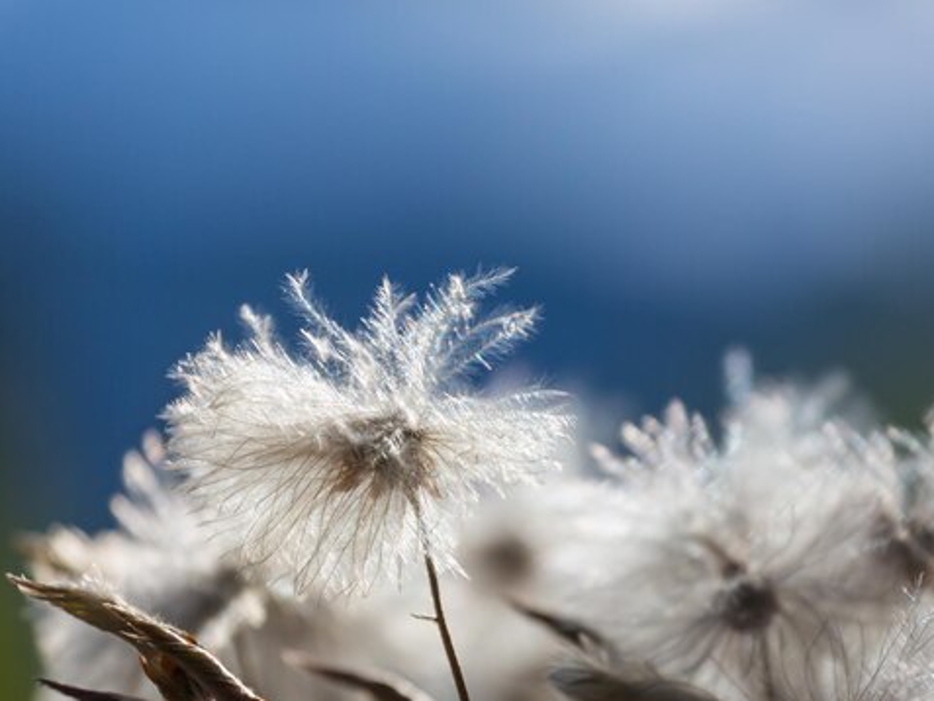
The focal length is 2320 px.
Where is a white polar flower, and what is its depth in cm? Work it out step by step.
Pixel: (359, 435)
Opposite edges: (186, 486), (551, 392)
Size in pixels = √((551 - 186)² + (486 - 392)²) = 377 px
Real size ≈ 3.1 cm
Distance = focal length · real size / size in pixels = 2320 · 3.1 / 377 = 19.1 cm
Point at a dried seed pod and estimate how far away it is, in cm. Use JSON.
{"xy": [179, 670], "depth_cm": 17.4}
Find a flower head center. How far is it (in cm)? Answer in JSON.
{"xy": [384, 457], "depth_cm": 18.9}
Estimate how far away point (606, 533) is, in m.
0.221
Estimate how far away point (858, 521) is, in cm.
21.0
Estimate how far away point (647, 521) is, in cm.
21.8
